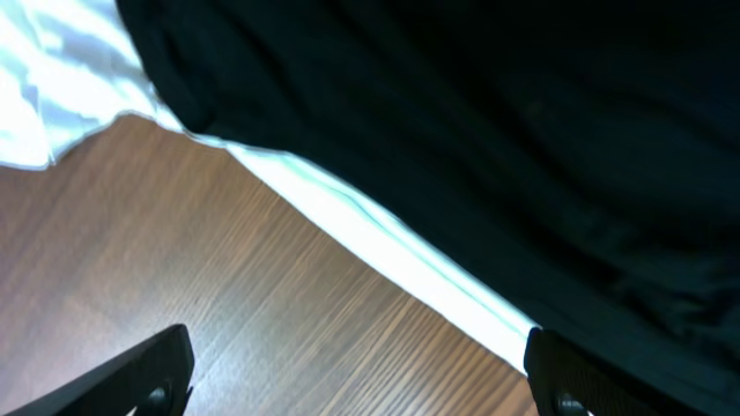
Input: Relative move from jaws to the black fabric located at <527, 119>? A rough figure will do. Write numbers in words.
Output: right ten centimetres, up two centimetres and forward seventeen centimetres
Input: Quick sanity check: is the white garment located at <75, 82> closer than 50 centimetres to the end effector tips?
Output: yes
